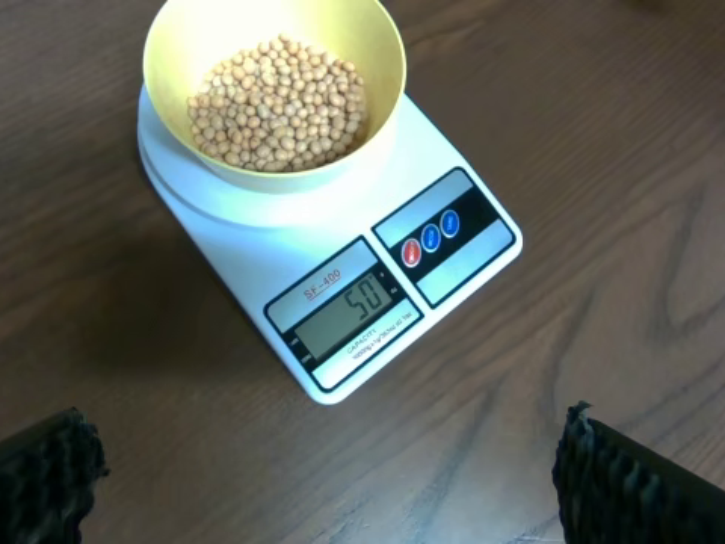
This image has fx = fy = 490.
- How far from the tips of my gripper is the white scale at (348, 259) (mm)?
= 172
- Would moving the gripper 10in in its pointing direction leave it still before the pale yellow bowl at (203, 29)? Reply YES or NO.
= NO
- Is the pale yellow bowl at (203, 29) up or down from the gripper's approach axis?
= up
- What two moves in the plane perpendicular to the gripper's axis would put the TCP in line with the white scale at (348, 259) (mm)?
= right 8; down 37
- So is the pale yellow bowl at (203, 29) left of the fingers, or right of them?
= left
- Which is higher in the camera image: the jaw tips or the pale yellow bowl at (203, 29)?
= the pale yellow bowl at (203, 29)
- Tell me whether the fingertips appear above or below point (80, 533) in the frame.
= above
